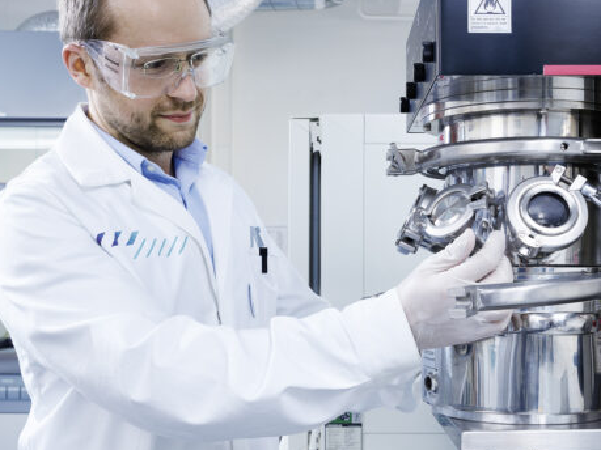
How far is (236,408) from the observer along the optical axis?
0.85 m

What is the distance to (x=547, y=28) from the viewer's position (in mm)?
857

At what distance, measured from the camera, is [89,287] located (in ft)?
3.17

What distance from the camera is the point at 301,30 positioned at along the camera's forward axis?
5109mm

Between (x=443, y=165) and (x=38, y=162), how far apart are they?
535 millimetres

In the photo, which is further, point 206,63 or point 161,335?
point 206,63

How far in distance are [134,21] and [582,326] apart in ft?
2.16

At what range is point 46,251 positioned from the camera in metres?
1.00

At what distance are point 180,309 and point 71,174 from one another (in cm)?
22

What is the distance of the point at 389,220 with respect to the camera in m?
1.92

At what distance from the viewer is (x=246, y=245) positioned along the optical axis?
1.27 m

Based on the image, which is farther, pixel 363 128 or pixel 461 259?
pixel 363 128

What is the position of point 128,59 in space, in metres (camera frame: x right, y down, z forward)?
(-0.21, -0.20, 1.09)

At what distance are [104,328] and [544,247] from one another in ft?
1.53

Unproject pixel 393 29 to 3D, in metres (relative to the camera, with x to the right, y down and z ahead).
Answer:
(0.56, -1.16, 5.08)

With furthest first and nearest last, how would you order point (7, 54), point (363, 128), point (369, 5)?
point (369, 5)
point (7, 54)
point (363, 128)

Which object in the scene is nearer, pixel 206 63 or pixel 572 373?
pixel 572 373

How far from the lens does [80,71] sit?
46.0 inches

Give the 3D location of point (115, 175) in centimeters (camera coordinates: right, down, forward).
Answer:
(-24, -6, 114)

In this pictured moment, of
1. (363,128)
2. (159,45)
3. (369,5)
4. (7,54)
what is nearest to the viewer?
(159,45)

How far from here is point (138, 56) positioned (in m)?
1.08

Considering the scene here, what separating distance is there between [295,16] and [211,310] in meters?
4.17

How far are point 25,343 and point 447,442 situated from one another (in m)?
1.12
